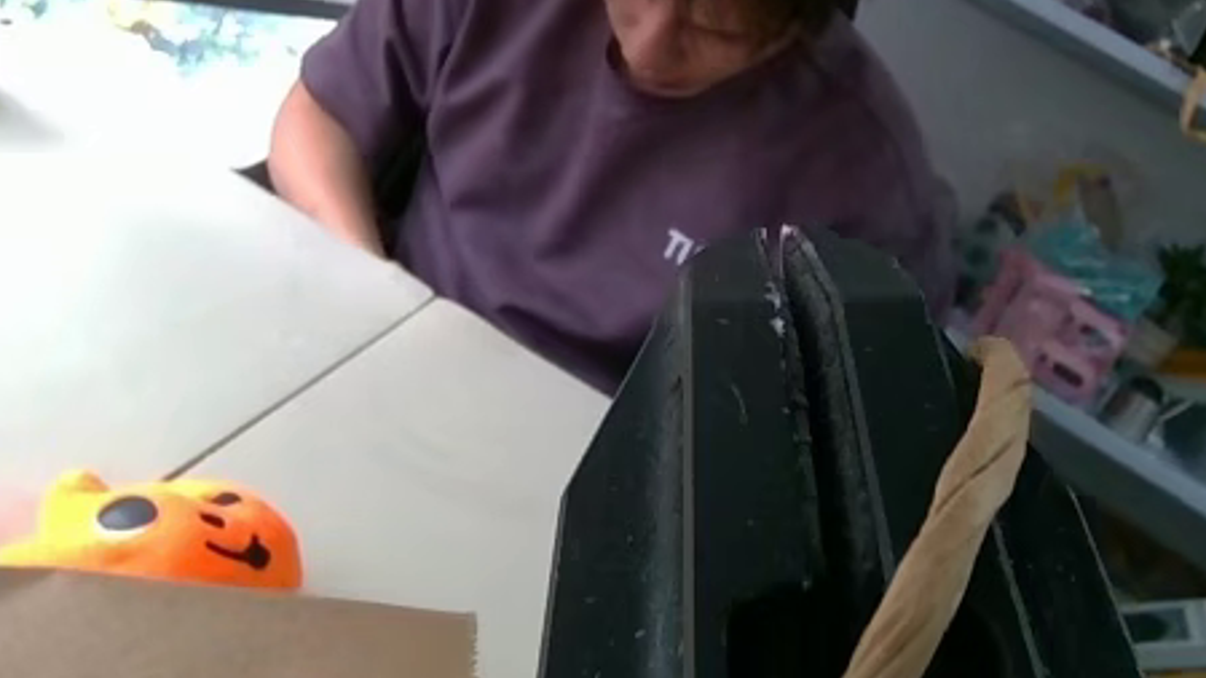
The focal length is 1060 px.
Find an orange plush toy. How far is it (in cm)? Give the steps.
Pixel: (205, 531)
Edge pixels: (37, 516), (296, 540)
Apparent size = sqrt((296 - 37)^2 + (540 - 516)^2) = 260 px
Physical size: about 7.6 cm
Distance = focal length * physical size / apparent size = 1060 * 7.6 / 260 = 31.0 cm
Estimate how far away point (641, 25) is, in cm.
72.2
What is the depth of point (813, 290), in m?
0.078
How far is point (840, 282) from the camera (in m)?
0.077
